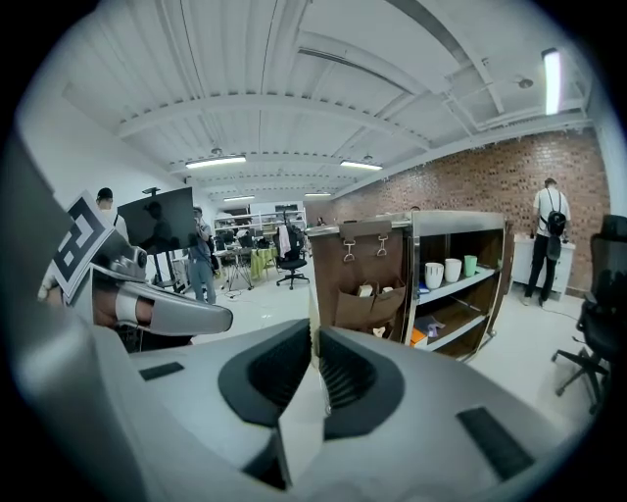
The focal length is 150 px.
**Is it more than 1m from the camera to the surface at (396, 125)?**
Yes

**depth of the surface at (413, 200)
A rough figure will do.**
3.0m

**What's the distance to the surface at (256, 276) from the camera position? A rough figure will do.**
3.1m

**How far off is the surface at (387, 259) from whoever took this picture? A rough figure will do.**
0.4m

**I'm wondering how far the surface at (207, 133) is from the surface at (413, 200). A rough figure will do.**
4.4m

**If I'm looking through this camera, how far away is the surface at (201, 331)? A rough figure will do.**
0.1m

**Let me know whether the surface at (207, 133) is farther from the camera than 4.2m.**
No

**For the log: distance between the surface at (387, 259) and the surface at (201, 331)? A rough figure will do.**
0.5m

